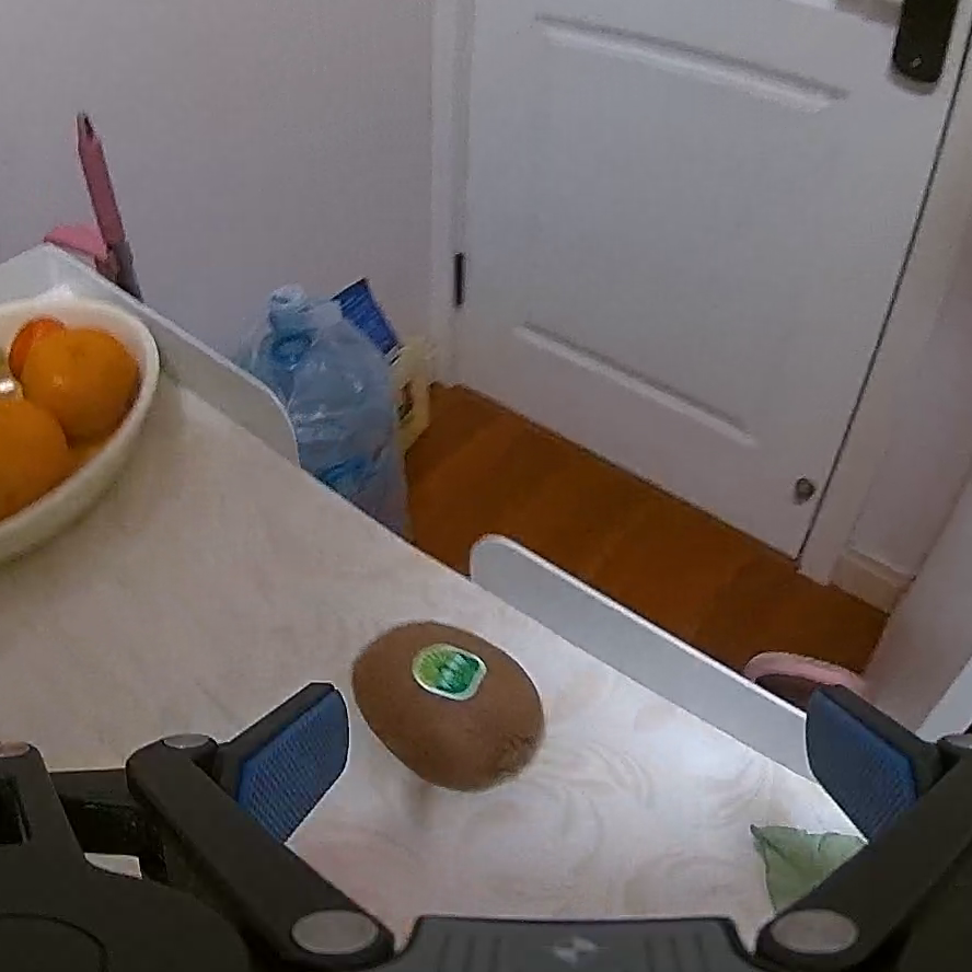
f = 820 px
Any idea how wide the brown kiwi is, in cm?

6.2 cm.

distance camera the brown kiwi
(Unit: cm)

23.3 cm.

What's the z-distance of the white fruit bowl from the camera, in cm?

28.3 cm.

